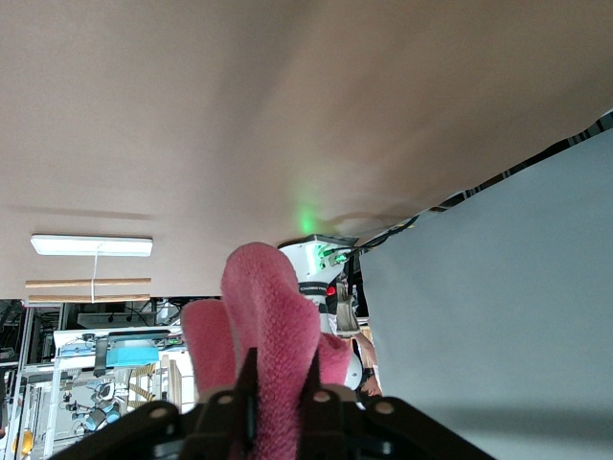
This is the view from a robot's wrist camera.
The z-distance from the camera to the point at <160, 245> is 95.2 cm.
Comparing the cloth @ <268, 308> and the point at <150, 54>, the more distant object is the point at <150, 54>.
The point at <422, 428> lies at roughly 9.9 cm from the camera.
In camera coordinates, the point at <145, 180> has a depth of 63.6 cm.
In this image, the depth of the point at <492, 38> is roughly 42.6 cm.
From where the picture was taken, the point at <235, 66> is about 41.9 cm away.
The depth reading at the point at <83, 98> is 43.6 cm.
